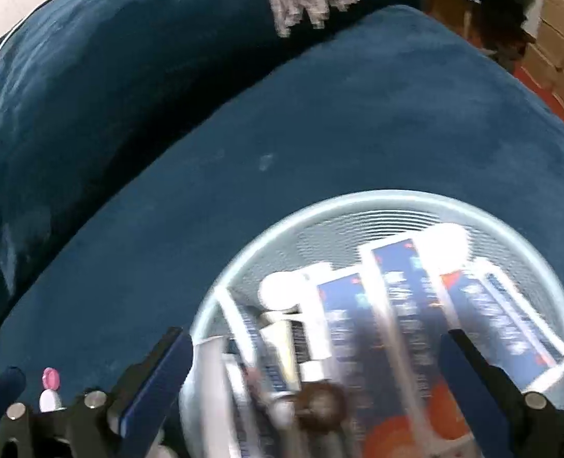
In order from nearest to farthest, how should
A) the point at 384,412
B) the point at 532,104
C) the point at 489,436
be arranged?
the point at 489,436 < the point at 384,412 < the point at 532,104

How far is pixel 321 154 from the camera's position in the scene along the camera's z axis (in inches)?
13.05

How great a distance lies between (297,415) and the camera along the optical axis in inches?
5.35

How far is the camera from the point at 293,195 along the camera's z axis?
0.32m

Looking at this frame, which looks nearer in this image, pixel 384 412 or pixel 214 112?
pixel 384 412

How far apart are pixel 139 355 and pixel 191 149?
0.26 metres

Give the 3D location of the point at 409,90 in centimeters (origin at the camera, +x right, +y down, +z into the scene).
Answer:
(15.2, -17.4, 34.5)

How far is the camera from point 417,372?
0.13 meters

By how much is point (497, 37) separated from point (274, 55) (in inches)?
43.20

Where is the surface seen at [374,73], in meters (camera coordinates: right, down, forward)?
(0.117, -0.209, 0.375)

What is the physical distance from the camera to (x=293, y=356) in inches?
6.39

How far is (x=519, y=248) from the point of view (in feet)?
0.51

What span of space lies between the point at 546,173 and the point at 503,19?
3.701 ft

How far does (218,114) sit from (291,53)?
14.2cm

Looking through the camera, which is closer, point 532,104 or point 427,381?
point 427,381

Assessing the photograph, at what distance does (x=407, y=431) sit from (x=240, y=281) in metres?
0.14

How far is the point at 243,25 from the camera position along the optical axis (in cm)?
35.7

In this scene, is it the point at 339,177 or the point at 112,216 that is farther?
the point at 112,216

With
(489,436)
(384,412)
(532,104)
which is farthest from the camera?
(532,104)

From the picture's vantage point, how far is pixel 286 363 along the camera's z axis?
6.35 inches

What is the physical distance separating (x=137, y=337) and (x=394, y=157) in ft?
1.09

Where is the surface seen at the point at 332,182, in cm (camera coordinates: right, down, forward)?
(4.9, -4.6, 31.0)

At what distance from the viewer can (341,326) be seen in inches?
6.16
